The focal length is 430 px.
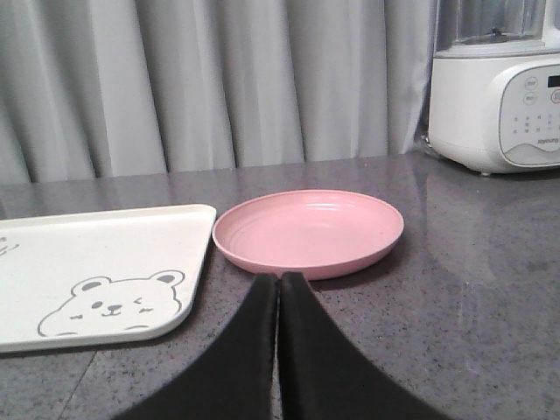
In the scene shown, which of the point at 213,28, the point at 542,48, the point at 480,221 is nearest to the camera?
the point at 480,221

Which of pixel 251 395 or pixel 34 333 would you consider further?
pixel 34 333

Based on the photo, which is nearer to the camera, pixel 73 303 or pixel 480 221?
pixel 73 303

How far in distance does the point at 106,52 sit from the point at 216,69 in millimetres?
184

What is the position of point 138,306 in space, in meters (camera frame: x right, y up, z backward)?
(-0.120, -0.094, -0.371)

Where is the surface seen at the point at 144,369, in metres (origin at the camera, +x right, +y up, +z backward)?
(-0.094, -0.121, -0.305)

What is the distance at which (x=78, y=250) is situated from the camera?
0.491 metres

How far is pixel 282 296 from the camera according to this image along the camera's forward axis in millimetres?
101

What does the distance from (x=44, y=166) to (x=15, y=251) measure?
36.0 cm

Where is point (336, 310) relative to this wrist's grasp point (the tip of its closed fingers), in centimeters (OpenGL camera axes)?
(4.6, -6.2, -23.3)

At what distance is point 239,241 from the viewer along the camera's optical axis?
18.44 inches

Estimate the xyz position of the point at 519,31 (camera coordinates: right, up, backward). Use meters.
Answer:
(0.369, 0.256, -0.675)

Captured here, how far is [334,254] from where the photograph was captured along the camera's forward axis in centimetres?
43.0

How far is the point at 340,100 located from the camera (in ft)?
2.578

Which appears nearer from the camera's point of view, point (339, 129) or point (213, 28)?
point (213, 28)

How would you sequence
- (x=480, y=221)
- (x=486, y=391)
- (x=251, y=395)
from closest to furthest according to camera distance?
(x=251, y=395) < (x=486, y=391) < (x=480, y=221)

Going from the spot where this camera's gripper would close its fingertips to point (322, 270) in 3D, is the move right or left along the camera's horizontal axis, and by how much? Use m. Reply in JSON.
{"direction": "right", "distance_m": 0.036}

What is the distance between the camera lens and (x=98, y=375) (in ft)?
0.994

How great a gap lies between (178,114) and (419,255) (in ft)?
1.718

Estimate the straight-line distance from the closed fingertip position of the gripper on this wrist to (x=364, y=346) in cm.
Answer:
21.4

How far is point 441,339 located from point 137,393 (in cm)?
21.0

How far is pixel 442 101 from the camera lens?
67.6cm

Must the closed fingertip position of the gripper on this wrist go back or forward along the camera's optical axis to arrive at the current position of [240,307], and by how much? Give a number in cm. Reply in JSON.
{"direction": "back", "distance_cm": 2.4}

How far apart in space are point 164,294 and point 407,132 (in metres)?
0.570

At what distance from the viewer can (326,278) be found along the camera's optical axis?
392 millimetres

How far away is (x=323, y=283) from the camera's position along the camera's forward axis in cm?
39.1
